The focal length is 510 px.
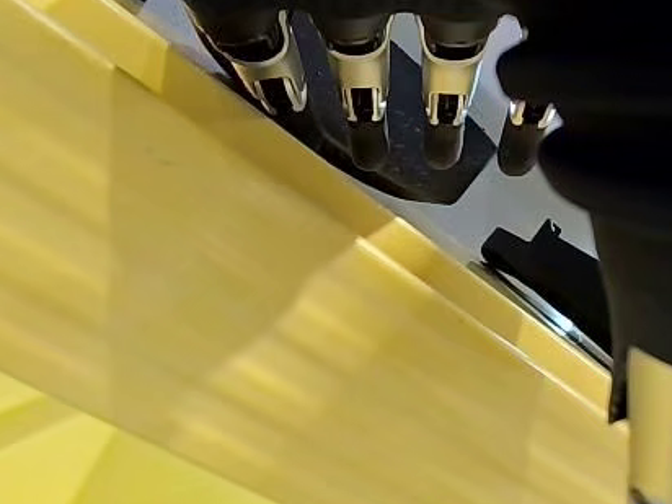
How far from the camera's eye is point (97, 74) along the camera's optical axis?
0.293ft

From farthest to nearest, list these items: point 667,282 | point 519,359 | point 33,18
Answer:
point 519,359, point 33,18, point 667,282

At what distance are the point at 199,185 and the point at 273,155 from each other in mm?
16

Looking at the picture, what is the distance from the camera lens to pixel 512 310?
0.111 meters

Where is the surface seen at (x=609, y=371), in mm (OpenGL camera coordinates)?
(68, -29, -119)

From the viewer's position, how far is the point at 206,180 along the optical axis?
0.095 meters

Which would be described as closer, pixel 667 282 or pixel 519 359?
pixel 667 282

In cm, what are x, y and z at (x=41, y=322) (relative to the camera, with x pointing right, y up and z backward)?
(-5.3, -1.3, -9.9)

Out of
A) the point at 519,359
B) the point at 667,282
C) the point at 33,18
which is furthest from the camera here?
the point at 519,359

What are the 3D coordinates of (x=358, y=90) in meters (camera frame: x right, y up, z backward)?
(0.008, 0.053, -0.173)

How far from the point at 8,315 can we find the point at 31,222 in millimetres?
18

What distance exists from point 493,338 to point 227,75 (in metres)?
0.091

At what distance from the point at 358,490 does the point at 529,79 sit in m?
0.093

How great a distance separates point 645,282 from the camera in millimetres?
59

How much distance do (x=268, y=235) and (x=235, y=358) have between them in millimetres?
26

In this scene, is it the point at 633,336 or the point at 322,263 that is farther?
the point at 322,263

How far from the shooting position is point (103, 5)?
0.100 meters

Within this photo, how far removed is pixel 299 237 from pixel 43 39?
50 millimetres

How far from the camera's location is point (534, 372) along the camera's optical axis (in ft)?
0.353

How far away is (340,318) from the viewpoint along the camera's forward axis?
10.3 centimetres

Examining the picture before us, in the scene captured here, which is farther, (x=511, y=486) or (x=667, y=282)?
(x=511, y=486)

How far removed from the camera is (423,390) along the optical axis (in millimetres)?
108

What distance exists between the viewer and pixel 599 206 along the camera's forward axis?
0.186ft
